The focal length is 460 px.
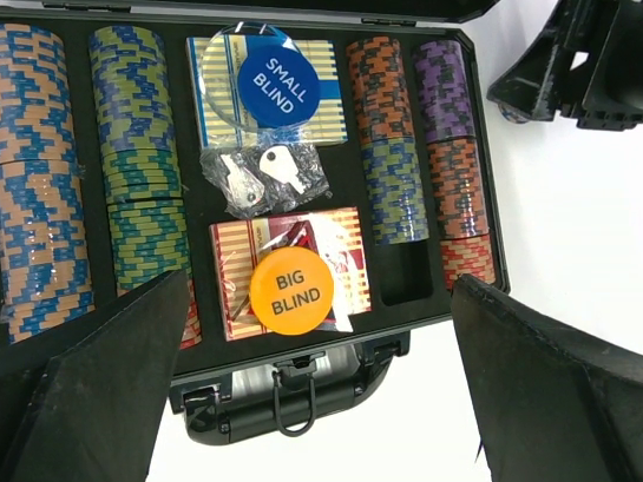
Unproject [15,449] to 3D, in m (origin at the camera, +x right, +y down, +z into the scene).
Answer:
(-0.045, 0.031, 0.067)

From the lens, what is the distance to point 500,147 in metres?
0.411

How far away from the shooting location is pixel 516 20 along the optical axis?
42.6 cm

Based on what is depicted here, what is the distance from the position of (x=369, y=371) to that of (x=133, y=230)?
183 mm

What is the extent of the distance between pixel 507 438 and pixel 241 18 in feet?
0.847

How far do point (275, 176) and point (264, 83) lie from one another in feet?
0.173

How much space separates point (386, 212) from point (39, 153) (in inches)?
7.63

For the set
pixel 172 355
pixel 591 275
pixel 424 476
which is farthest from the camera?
pixel 591 275

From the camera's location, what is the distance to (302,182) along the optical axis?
0.274 metres

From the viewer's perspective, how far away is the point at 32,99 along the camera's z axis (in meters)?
0.217

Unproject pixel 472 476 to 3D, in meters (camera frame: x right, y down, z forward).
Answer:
(0.124, 0.194, 0.384)

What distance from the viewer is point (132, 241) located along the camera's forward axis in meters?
0.232

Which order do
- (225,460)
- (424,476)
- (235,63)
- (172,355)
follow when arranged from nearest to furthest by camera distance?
(172,355) → (235,63) → (225,460) → (424,476)

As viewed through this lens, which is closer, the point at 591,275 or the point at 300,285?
the point at 300,285

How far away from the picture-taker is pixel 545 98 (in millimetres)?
338

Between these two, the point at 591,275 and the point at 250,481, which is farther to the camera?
the point at 591,275

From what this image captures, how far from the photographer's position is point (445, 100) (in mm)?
310

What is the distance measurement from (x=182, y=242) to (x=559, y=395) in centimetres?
20.2

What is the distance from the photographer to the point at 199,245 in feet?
0.843

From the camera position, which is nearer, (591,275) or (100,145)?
(100,145)

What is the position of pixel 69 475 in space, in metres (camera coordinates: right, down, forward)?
(-0.045, 0.042, 0.082)

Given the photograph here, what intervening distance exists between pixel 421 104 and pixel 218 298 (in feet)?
0.622

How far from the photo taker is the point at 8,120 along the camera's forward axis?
0.698 feet
